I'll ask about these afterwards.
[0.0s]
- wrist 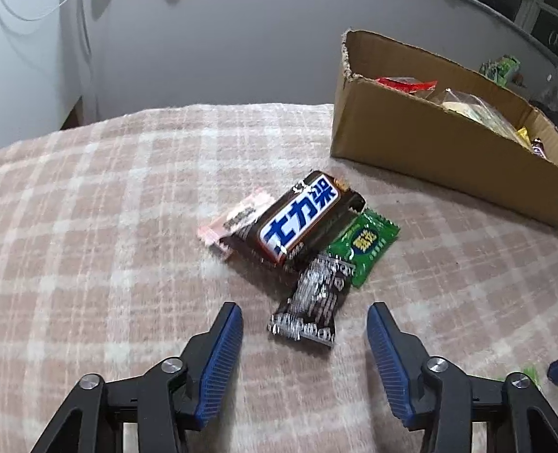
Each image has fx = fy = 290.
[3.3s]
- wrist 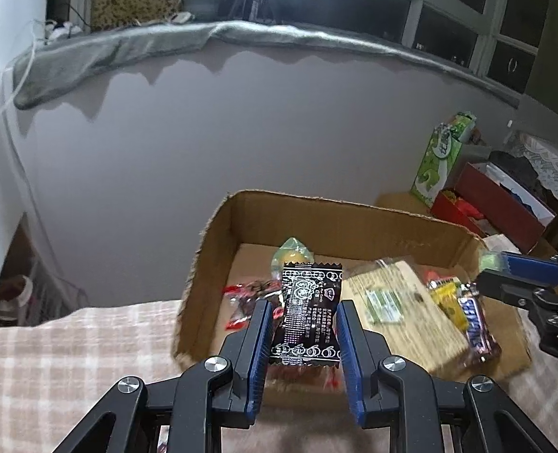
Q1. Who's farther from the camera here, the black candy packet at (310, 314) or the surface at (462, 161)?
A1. The surface at (462, 161)

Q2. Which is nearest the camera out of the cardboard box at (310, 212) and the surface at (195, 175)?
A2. The cardboard box at (310, 212)

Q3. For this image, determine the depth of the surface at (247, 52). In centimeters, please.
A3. 48.5 centimeters

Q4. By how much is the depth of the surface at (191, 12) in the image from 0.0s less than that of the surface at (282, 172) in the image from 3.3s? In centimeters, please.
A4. 23.1 centimeters

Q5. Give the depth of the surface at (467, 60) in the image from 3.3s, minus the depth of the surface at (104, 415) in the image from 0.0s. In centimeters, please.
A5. 140.7 centimeters

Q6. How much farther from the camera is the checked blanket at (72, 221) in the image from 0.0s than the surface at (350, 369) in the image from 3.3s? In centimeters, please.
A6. 6.4 centimeters

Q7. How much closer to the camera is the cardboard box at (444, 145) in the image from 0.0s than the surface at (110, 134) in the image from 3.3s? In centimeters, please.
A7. 31.9 centimeters

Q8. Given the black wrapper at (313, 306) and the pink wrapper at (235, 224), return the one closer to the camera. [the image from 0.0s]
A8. The black wrapper

